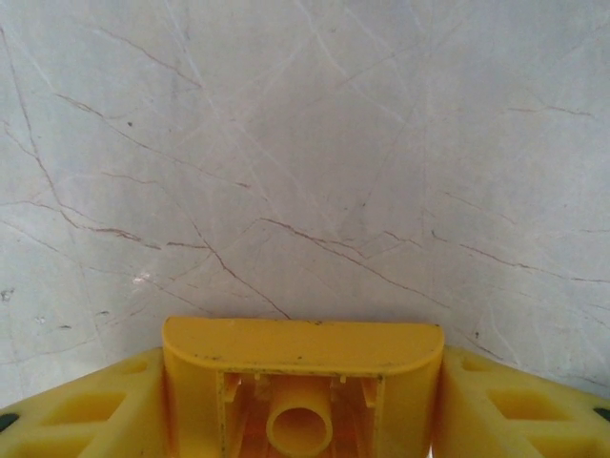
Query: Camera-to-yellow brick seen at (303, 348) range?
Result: 73 mm.
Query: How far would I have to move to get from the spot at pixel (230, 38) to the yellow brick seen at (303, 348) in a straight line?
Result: 65 mm.
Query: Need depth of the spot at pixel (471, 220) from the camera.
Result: 85 mm.
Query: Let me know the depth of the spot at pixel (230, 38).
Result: 78 mm.
